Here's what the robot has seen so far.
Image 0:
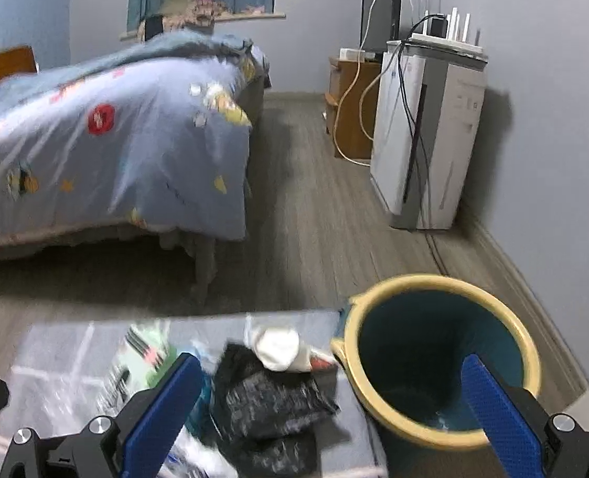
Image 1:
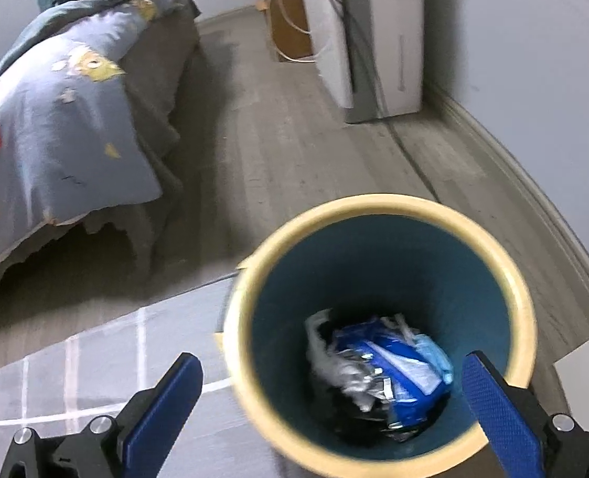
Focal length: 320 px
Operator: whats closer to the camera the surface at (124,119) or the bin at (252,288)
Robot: The bin at (252,288).
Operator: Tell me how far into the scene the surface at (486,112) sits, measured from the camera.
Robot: 0.618 m.
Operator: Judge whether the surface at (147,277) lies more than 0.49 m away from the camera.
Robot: Yes.
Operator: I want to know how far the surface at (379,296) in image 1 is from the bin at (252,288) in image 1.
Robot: 0.199 m.
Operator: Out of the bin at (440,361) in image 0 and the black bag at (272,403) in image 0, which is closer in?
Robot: The black bag.
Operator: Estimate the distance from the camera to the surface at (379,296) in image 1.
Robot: 0.409 m.
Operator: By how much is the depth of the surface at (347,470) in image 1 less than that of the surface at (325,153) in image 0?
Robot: 1.458 m.
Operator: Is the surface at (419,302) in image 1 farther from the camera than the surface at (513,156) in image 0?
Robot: No.
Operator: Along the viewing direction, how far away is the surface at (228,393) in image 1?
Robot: 0.255 m.
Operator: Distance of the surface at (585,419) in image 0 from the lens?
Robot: 0.305 m.
